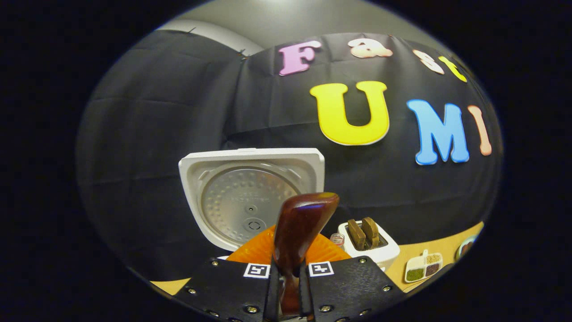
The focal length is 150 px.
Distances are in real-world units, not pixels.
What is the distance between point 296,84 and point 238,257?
73.0cm

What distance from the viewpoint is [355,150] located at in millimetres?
483

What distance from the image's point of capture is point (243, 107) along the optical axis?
0.72m

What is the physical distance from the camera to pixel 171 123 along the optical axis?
585 millimetres

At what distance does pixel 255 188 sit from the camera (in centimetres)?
20.7

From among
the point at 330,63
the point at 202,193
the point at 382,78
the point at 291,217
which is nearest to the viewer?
the point at 291,217

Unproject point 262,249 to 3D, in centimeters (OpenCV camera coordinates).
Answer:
(-1.8, 7.5, 9.1)

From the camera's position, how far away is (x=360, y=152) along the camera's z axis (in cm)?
47.5

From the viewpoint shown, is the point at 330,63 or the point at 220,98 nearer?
the point at 330,63

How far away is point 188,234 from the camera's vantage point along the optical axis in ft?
2.19

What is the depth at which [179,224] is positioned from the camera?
0.67 meters

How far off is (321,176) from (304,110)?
0.48m

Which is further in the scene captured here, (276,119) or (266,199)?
(276,119)

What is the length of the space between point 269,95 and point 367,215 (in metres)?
0.77

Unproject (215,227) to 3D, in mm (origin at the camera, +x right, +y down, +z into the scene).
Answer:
(-125, 127, 208)

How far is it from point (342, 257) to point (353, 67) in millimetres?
757

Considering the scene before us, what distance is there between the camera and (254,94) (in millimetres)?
702

